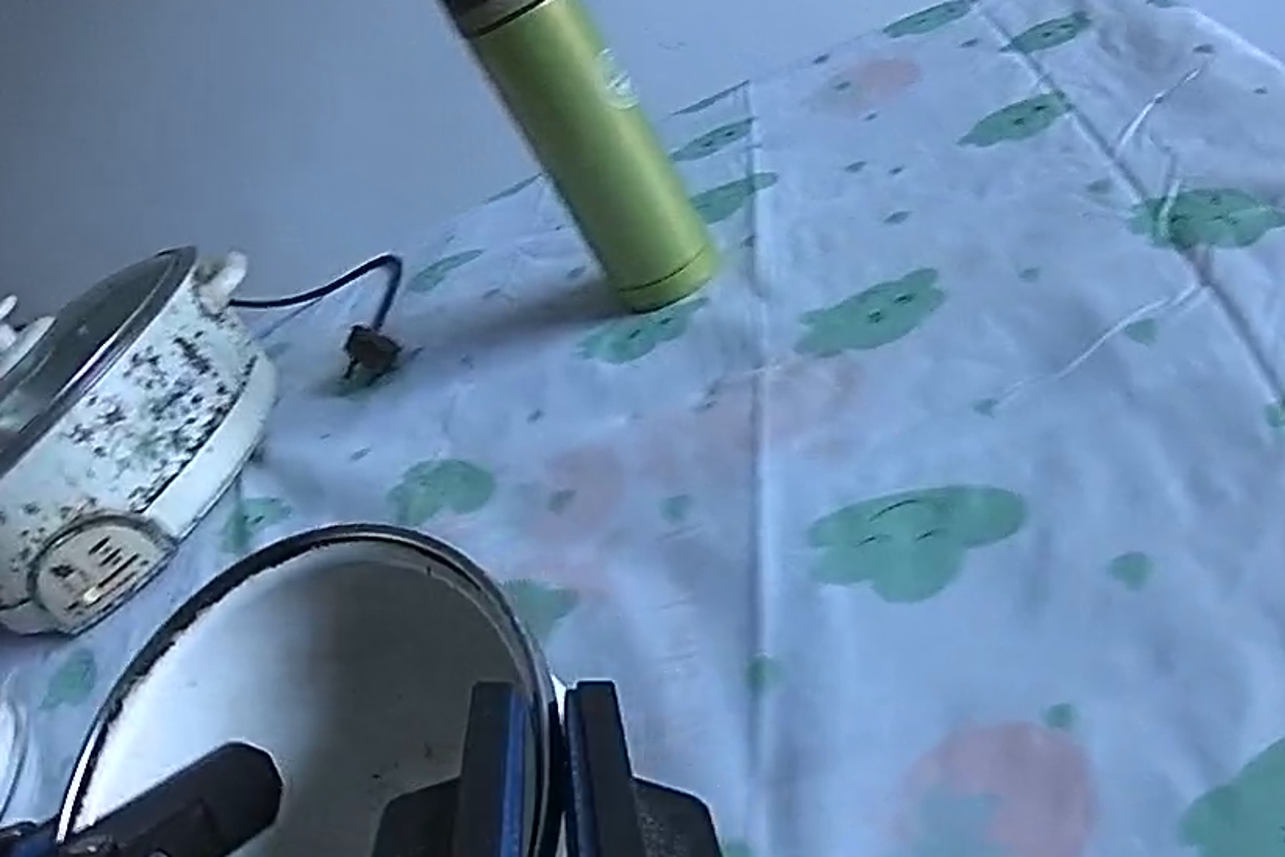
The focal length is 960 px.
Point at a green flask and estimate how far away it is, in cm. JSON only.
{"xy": [521, 16], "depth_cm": 39.9}
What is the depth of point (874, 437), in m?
0.32
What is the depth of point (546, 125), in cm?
43.5
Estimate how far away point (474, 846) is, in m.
0.09
